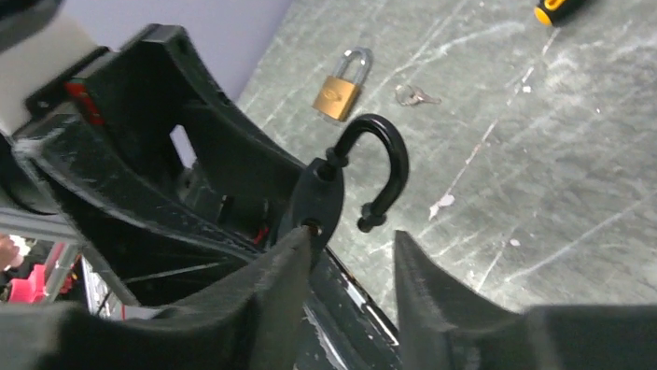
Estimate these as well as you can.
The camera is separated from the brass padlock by 533 millimetres.
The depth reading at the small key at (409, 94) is 469 millimetres.
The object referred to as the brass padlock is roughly 105 millimetres long.
